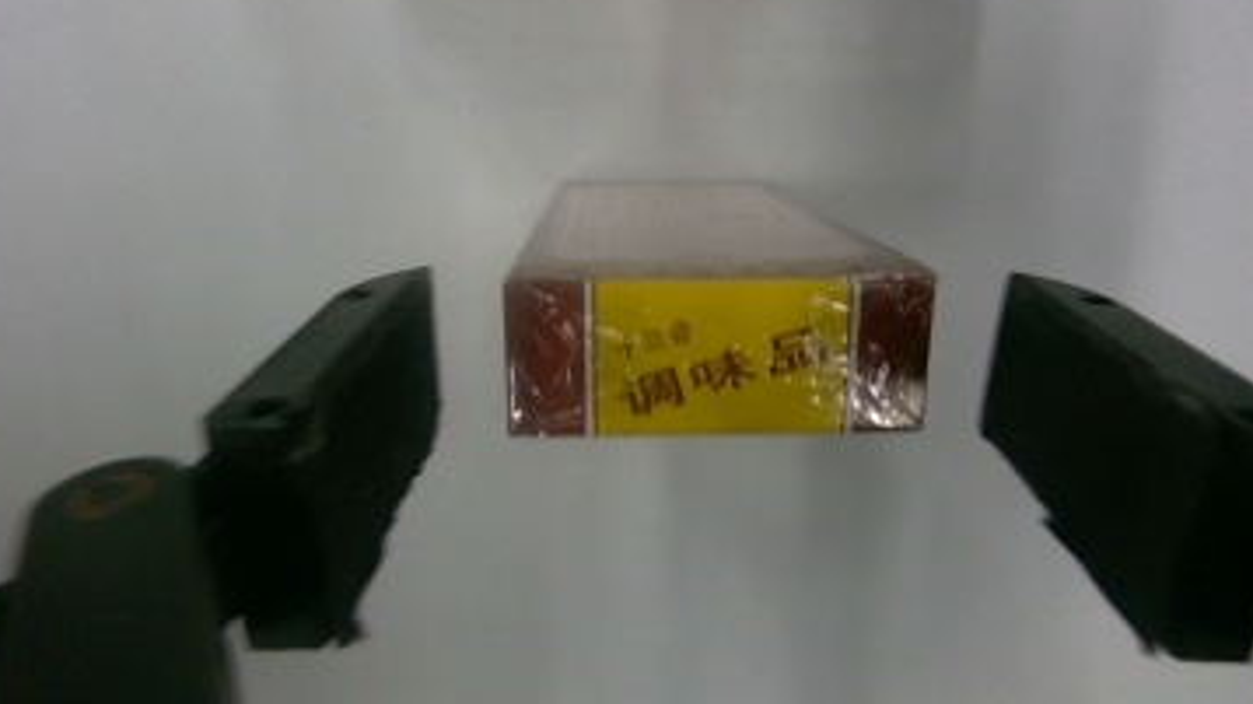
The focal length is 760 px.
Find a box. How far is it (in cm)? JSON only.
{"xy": [712, 313], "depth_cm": 10.3}
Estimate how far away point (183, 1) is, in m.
0.20
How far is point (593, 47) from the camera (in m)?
0.21
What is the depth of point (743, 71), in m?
0.21
